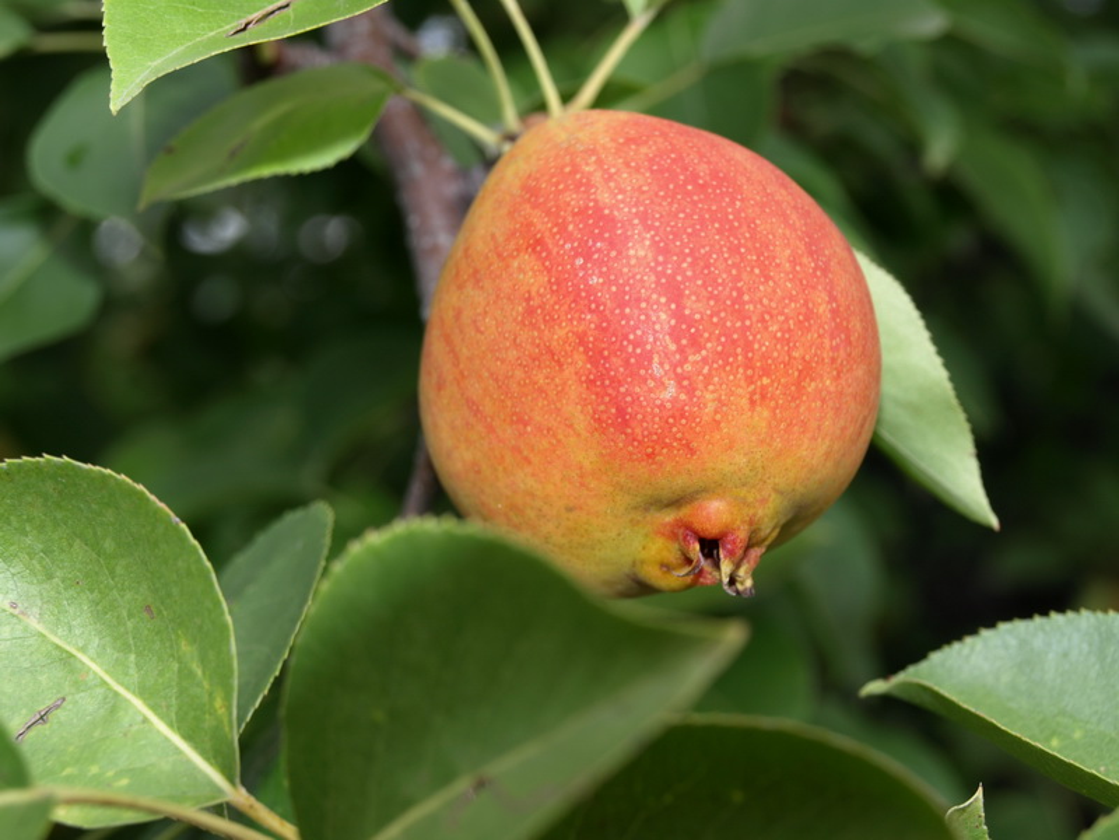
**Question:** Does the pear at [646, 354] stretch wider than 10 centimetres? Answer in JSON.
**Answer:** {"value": false}

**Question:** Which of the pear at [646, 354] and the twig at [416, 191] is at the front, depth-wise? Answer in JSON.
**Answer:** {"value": "pear"}

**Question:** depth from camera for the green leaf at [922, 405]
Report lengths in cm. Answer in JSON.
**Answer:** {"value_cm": 28.2}

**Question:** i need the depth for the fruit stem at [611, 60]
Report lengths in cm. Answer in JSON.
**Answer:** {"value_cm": 31.0}

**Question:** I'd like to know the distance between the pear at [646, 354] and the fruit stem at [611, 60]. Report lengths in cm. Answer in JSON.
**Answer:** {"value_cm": 8.5}

